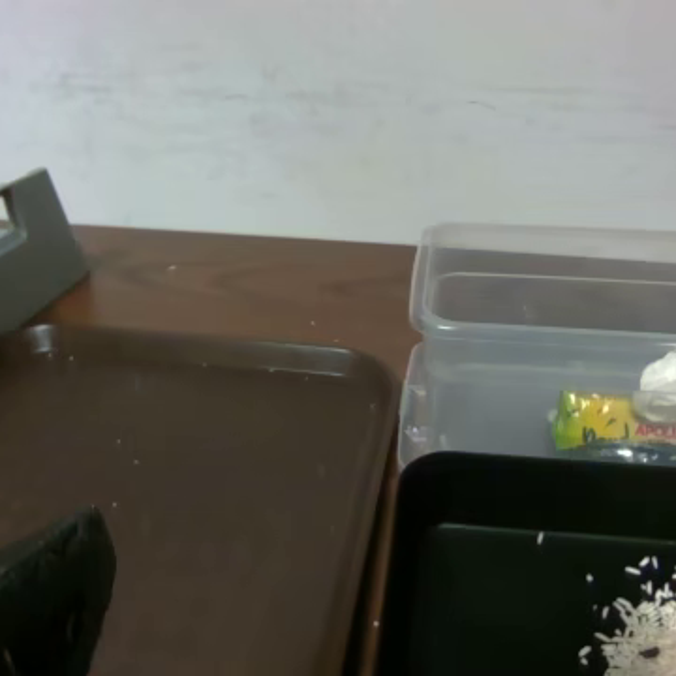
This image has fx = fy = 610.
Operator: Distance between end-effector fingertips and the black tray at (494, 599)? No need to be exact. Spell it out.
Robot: Twenty centimetres
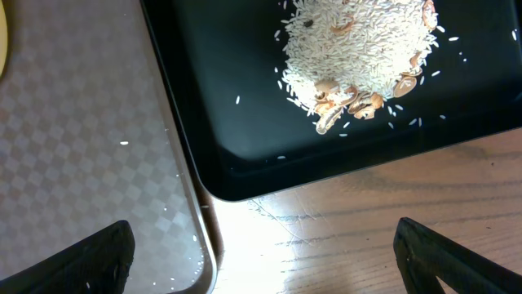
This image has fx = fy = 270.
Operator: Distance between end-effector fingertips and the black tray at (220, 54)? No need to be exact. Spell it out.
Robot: Seventeen centimetres
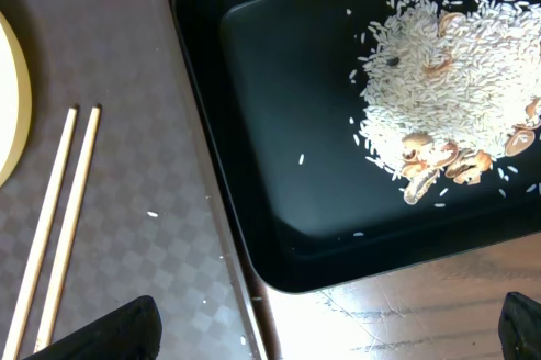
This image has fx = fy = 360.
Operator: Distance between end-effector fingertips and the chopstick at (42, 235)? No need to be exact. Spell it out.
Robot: Twenty-five centimetres
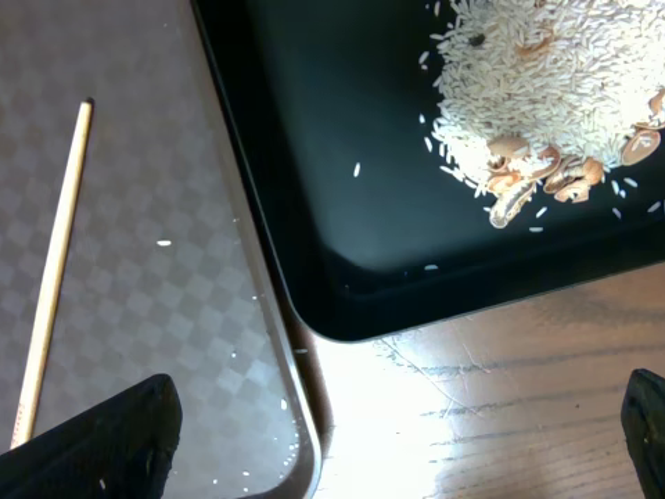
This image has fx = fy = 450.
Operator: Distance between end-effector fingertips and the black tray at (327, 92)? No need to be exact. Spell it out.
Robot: Seventeen centimetres
